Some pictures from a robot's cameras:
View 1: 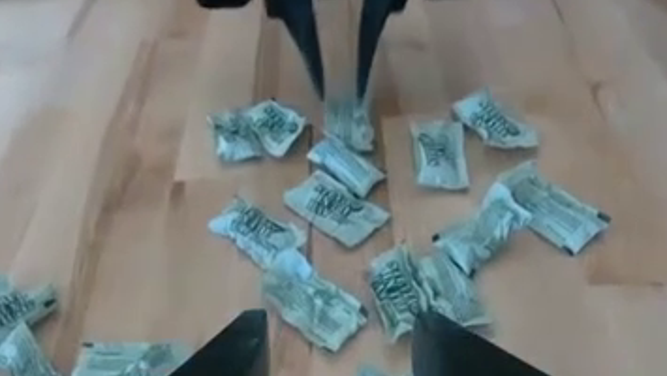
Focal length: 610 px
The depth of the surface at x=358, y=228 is 328 mm.
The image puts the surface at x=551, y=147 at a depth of 364 mm.
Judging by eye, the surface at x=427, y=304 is 287 mm from the camera.
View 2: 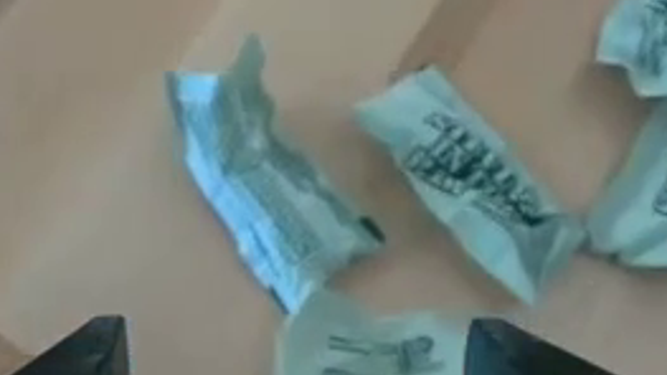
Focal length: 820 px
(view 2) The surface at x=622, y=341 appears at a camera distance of 175 mm.
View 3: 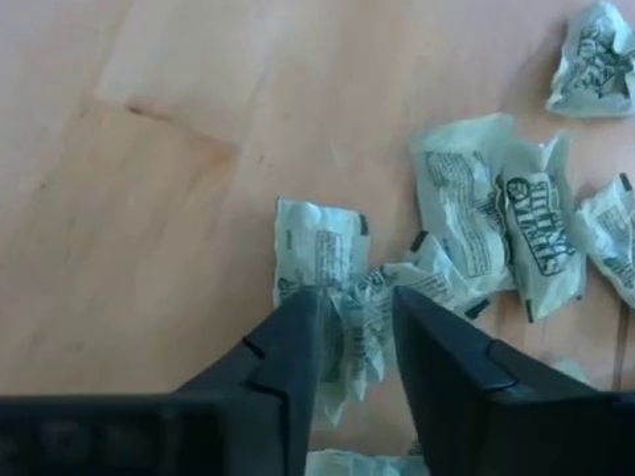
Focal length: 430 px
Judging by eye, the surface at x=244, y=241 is 119 mm from the camera.
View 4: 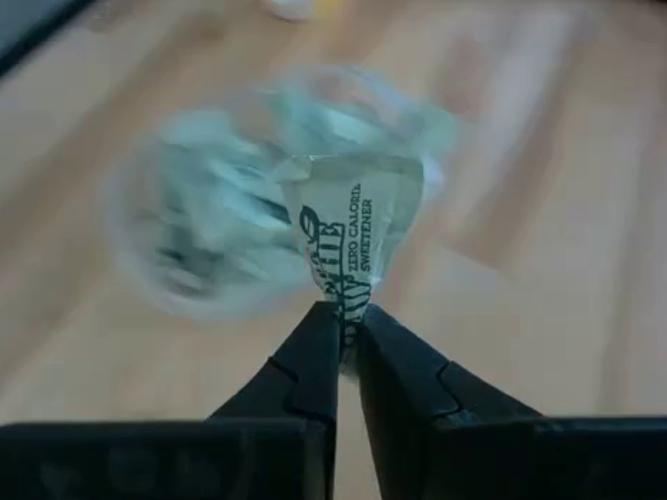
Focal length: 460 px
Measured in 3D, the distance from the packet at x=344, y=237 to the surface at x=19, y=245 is 204 mm.
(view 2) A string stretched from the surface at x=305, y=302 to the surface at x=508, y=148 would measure 57 mm.
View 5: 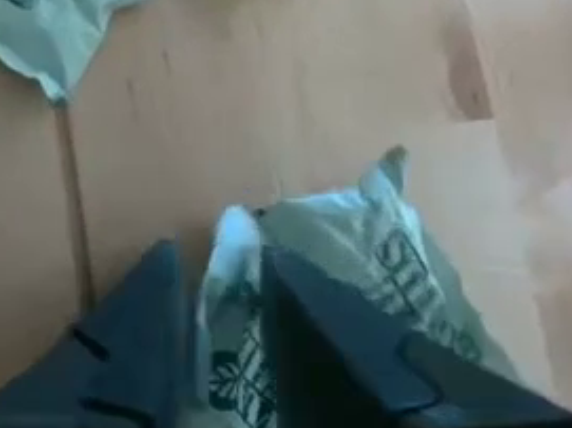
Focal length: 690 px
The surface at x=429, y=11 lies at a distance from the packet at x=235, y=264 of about 69 mm.
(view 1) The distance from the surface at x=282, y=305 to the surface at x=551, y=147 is 184 mm.
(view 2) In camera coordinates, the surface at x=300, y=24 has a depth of 195 mm.
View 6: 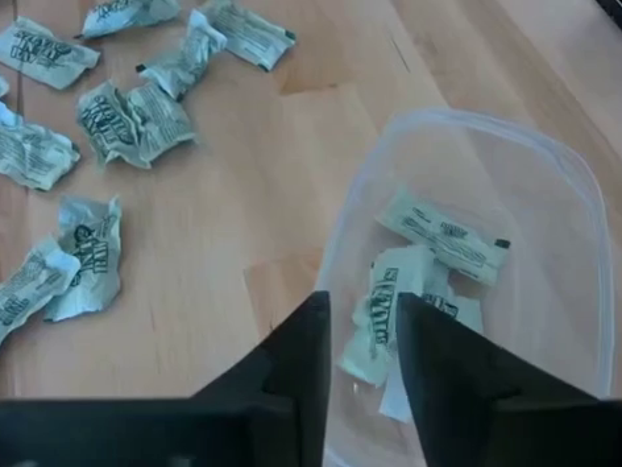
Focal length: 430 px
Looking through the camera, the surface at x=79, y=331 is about 178 mm away.
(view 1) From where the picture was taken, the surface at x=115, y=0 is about 556 mm away.
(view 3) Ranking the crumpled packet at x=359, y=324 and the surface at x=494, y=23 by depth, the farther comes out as the surface at x=494, y=23.
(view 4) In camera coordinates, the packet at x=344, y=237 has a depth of 100 mm.
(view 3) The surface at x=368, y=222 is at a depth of 127 mm.
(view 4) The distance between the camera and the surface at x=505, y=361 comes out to 215 mm.
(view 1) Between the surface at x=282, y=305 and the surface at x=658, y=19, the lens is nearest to the surface at x=282, y=305.
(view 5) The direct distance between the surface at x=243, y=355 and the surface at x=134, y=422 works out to 49 mm.
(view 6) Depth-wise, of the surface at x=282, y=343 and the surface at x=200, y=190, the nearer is the surface at x=282, y=343.
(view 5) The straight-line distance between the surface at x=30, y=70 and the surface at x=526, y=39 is 105 mm.
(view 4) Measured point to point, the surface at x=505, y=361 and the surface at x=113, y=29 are 317 mm apart.
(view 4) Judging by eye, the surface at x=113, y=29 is 306 mm from the camera.
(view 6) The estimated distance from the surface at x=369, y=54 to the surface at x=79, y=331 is 210 mm.
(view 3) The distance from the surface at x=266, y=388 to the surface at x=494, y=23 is 149 mm.
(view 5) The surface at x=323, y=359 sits 84 mm from the camera.
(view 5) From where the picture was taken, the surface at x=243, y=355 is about 106 mm away.
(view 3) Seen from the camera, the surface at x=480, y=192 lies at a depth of 130 mm.
